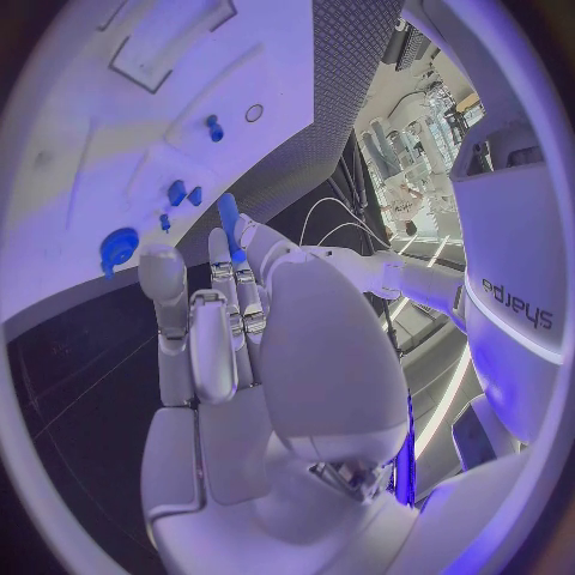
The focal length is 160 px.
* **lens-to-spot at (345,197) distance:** 670mm.
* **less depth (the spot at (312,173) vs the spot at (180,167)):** The spot at (180,167).
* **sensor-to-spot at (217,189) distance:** 246mm.
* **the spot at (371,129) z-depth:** 1923mm.
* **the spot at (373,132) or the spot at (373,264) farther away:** The spot at (373,132).
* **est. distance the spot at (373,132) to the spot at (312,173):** 2691mm.
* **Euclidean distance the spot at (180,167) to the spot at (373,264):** 468mm.
